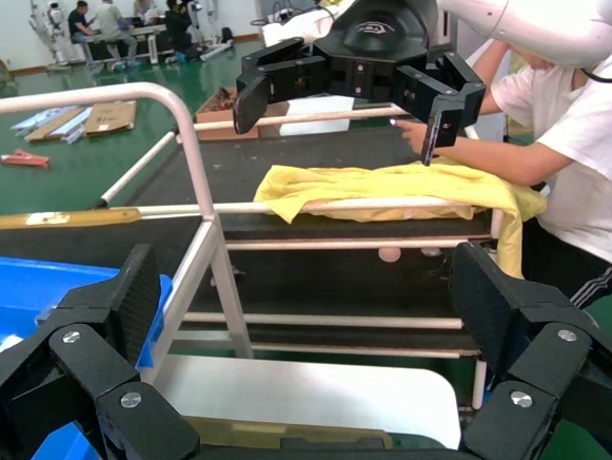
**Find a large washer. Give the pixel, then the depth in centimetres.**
I don't see the large washer anywhere in the frame.

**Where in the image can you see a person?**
<609, 134>

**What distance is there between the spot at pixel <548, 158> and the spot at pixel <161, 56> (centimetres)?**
690 centimetres

